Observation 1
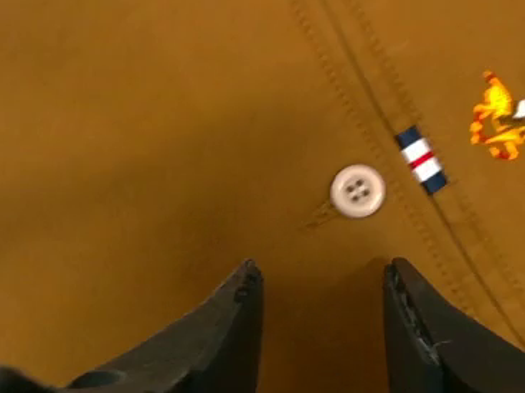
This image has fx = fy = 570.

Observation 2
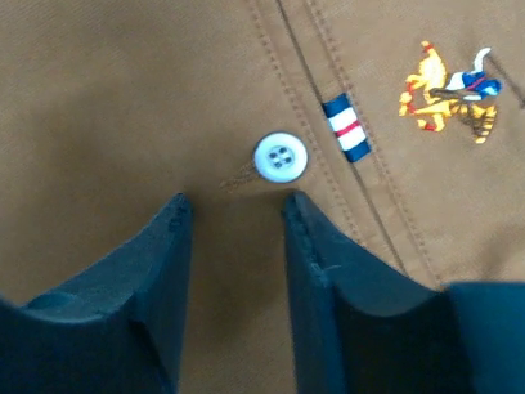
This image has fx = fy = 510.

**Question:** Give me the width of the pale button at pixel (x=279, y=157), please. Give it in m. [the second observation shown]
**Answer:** around 0.015 metres

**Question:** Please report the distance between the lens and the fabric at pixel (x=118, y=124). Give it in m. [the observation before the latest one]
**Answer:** around 0.155 metres

